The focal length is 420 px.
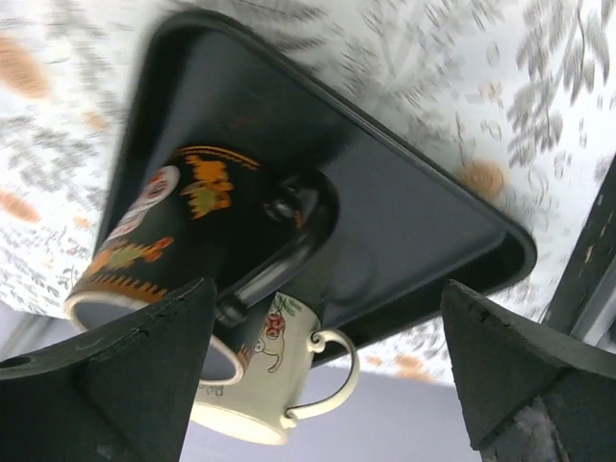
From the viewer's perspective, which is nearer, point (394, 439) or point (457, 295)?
point (457, 295)

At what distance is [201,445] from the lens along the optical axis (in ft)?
1.704

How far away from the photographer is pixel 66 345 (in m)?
0.088

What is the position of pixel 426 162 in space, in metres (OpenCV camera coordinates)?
(0.058, -0.033, 0.197)

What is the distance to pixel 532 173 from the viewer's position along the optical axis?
0.691ft

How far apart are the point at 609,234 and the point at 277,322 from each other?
0.254 meters

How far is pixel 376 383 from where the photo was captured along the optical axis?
1.677 ft

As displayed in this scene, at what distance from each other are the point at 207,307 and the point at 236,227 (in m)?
0.087

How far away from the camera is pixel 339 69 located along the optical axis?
7.86 inches

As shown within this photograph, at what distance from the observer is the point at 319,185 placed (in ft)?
0.703

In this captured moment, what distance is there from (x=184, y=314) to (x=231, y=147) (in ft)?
0.523

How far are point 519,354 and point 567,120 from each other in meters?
0.148

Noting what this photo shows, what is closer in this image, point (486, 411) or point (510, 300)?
point (486, 411)

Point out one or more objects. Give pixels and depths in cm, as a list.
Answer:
- cream mug (260, 384): 33.1 cm
- black tray (403, 222): 26.7 cm
- black mug (177, 231): 21.3 cm

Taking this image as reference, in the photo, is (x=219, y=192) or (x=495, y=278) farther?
(x=495, y=278)

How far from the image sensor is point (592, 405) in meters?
0.059

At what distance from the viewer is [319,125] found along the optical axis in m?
0.227

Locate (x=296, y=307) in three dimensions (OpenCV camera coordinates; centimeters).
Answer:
(-1.0, 7.0, 37.8)
